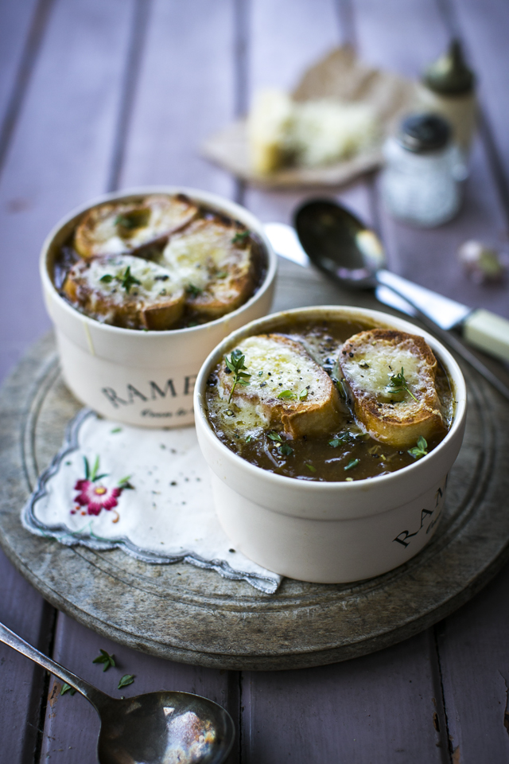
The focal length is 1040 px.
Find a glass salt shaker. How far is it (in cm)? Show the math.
Position in the image: (423, 172)
Endpoints: (422, 114), (423, 226)
Apparent span = sqrt((423 - 422)**2 + (226 - 114)**2) = 112 px
Real span ~ 7.3 cm
Distance = focal length * real span / apparent span = 1040 * 7.3 / 112 = 67.8 cm
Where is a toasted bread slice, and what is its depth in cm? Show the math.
Position in the image: (287, 382)
Endpoints: (238, 348), (336, 425)
Apparent span = sqrt((336 - 238)**2 + (425 - 348)**2) = 125 px
Real span ~ 5.5 cm
Distance = focal length * real span / apparent span = 1040 * 5.5 / 125 = 45.8 cm
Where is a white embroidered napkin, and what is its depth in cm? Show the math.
Position in the image: (136, 500)
Endpoints: (52, 461), (279, 576)
Apparent span = sqrt((279 - 52)**2 + (576 - 461)**2) = 254 px
Real span ~ 12.1 cm
Distance = focal length * real span / apparent span = 1040 * 12.1 / 254 = 49.5 cm
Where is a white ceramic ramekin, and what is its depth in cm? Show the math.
Position in the image: (328, 507)
Endpoints: (213, 483), (444, 490)
Apparent span = sqrt((444 - 213)**2 + (490 - 483)**2) = 231 px
Real span ~ 9.9 cm
Distance = focal length * real span / apparent span = 1040 * 9.9 / 231 = 44.6 cm
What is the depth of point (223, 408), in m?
0.461
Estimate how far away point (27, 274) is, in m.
0.651
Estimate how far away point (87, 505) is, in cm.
49.2
